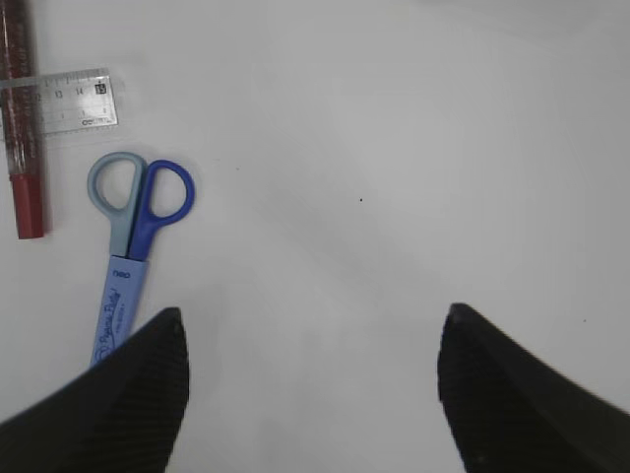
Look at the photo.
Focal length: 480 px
Check whether the distance from the camera to the blue scissors at (x=137, y=231) exceeds 0.11 m. Answer yes or no.
Answer: yes
Which is the more distant of the point at (x=599, y=127) and the red glue at (x=18, y=118)?
Answer: the point at (x=599, y=127)
How far from the camera would you say the point at (x=271, y=102) is?
Answer: 0.266 m
Find out if the point at (x=187, y=318) is farther than 0.4 m from the camera
Answer yes or no.
Answer: no
Not the pixel distance, the real one: how far is the red glue at (x=18, y=118) from the blue scissors at (x=137, y=231)?
Answer: 0.078 m
How far is the point at (x=606, y=89) from me, looking through this camera?
Answer: 0.286 m
